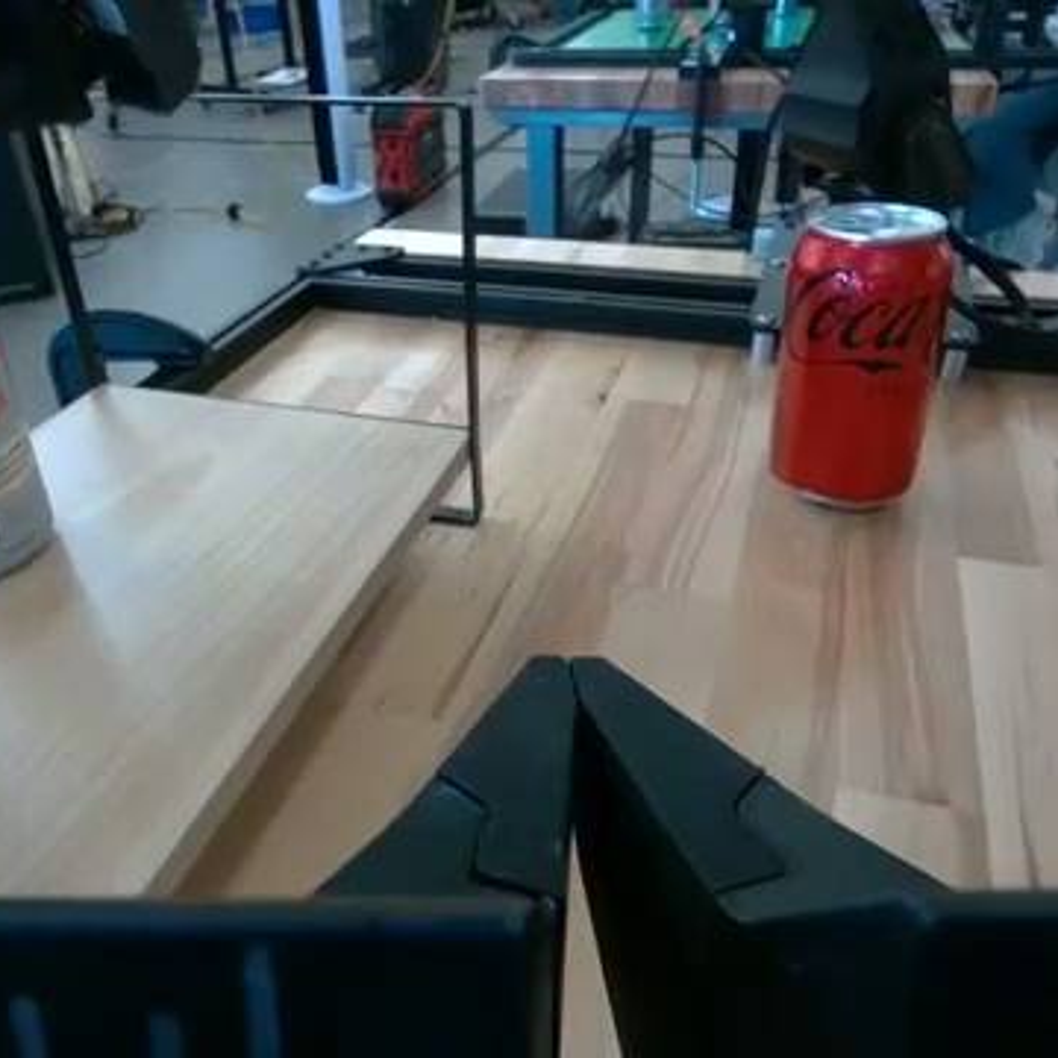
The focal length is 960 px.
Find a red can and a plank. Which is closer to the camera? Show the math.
Red can: pixel (874, 263), depth ≈ 36.9 cm
Plank: pixel (98, 689), depth ≈ 28.7 cm
Depths: 28.7 < 36.9
Closer: plank
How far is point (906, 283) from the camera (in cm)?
36.9
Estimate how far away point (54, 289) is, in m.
3.33
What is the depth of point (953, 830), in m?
0.28
